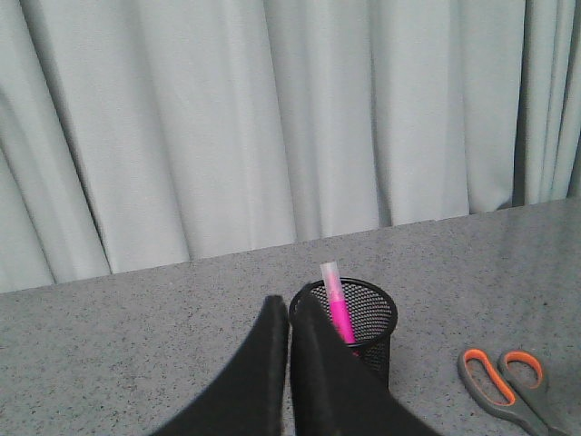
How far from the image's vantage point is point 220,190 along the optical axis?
2.065ft

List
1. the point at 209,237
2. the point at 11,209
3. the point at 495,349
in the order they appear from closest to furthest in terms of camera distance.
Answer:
1. the point at 495,349
2. the point at 11,209
3. the point at 209,237

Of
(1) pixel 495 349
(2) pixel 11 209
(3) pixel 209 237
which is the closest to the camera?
(1) pixel 495 349

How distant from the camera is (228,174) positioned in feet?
2.020

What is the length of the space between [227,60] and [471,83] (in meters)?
0.370

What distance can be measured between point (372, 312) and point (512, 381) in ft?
0.465

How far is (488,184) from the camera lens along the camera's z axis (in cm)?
75.4

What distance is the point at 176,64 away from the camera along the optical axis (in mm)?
565

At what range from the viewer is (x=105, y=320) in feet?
1.728

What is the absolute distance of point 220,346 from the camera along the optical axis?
0.475 metres

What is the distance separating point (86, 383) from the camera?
440 millimetres

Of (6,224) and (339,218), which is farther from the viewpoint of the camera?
(339,218)

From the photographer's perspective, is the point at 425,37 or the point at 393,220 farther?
the point at 393,220

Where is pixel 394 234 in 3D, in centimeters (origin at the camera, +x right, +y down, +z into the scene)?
(15.5, 5.2, 67.1)

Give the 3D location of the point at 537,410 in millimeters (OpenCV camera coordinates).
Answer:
(206, 175, 376)

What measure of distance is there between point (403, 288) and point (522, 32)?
0.416m

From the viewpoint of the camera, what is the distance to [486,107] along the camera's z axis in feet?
2.269

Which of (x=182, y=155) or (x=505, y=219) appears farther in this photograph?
(x=505, y=219)

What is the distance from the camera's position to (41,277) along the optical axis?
59.6 cm

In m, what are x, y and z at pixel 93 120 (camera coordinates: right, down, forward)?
(-0.231, -0.093, 0.527)

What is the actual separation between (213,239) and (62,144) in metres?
0.236

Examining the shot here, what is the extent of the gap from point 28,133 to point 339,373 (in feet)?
1.787

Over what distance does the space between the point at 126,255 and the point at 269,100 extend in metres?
0.284
